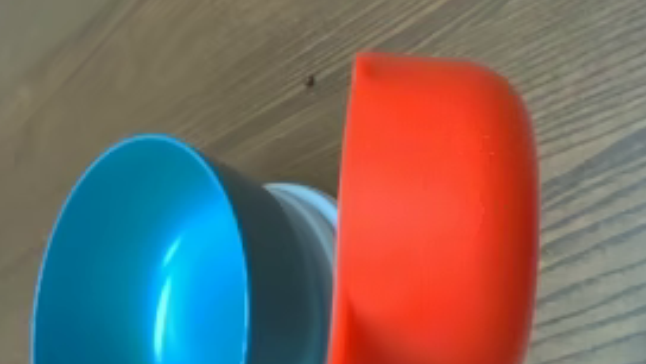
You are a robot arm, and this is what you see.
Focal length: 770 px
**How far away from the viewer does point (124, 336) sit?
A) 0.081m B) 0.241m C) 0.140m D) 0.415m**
D

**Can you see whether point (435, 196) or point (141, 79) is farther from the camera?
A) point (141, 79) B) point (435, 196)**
A

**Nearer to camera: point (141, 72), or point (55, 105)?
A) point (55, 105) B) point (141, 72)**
B

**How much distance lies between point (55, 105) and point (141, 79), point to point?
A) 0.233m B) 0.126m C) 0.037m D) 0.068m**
B

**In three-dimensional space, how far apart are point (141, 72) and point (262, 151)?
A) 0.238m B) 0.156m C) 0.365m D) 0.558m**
B

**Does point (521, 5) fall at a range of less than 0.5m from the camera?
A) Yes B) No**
A

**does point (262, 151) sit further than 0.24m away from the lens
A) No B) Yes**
B

